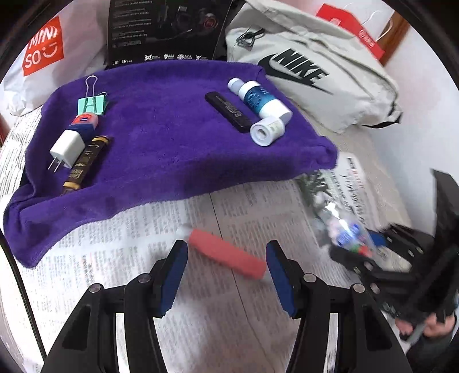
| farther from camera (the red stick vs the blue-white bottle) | the blue-white bottle |
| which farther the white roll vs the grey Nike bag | the grey Nike bag |
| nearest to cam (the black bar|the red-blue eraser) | the red-blue eraser |
